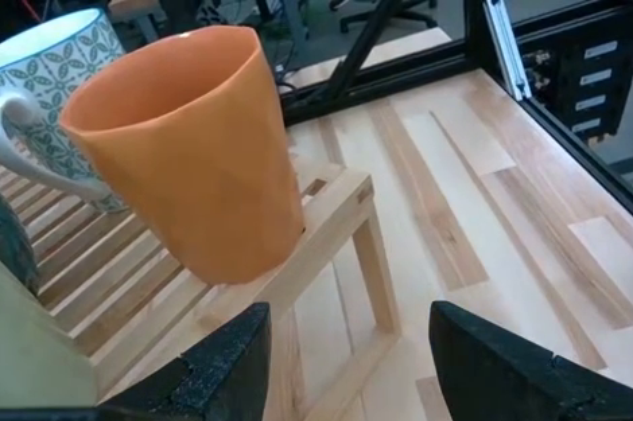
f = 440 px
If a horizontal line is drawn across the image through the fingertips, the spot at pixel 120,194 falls above it.
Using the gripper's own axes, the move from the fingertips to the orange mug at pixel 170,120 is 5.9 cm to the left, 4.5 cm up and 6.0 cm forward.
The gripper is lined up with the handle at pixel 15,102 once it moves 15.6 cm to the left and 4.9 cm up.
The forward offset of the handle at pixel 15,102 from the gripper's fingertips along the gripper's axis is 12.6 cm.
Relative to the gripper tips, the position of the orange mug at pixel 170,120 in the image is higher.
